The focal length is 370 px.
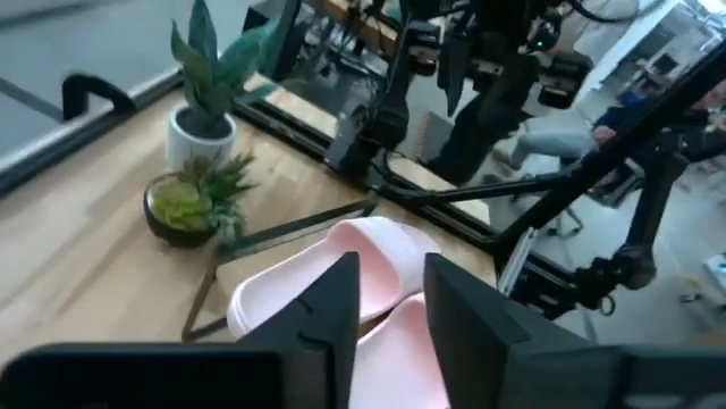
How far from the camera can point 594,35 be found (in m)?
1.656

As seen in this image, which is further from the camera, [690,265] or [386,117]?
[690,265]

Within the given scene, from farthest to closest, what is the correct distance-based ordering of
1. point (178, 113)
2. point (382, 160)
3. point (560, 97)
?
point (382, 160)
point (178, 113)
point (560, 97)

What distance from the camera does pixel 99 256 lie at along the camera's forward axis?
0.432 meters

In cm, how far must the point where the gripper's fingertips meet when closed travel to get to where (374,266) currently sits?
24.9

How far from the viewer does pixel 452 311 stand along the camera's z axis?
0.269 ft

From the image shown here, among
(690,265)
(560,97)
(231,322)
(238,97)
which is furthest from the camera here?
(690,265)

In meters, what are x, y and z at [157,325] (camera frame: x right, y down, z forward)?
(-0.237, 0.134, 0.414)

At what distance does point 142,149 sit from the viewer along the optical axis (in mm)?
564

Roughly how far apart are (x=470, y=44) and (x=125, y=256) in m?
0.464

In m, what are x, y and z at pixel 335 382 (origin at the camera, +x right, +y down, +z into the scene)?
(-0.005, 0.029, 0.061)

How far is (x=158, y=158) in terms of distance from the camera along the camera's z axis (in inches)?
22.32

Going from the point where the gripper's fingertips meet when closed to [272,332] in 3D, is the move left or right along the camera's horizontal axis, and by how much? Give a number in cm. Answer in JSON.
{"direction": "left", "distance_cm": 2.6}

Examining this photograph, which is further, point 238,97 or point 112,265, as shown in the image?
point 238,97

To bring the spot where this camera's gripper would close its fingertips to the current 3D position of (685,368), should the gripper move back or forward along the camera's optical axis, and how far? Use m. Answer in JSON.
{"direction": "back", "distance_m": 0.073}

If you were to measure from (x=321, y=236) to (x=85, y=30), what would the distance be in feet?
7.548

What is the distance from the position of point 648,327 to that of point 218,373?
126.13 inches

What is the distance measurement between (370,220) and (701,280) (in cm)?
422.1

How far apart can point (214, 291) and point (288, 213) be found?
0.626ft

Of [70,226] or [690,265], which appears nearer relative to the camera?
[70,226]

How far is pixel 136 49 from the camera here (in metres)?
2.130

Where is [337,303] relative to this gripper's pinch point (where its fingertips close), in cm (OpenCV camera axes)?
(-1.6, 0.0, -3.7)

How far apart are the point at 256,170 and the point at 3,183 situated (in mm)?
325

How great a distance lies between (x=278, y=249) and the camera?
55.9cm

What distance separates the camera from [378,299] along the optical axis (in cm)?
34.9

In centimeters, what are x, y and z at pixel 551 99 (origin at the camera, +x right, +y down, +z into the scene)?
(19.3, -11.2, 37.8)

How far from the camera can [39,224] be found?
0.424m
